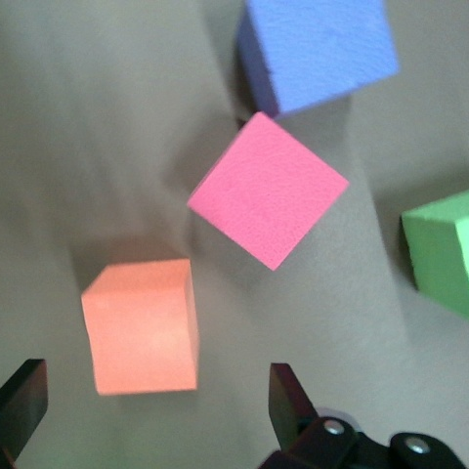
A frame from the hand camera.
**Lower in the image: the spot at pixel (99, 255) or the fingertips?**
the fingertips

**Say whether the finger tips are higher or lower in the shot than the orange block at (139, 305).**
lower

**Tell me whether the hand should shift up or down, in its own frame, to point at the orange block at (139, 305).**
up

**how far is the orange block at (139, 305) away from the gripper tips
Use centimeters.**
4.4

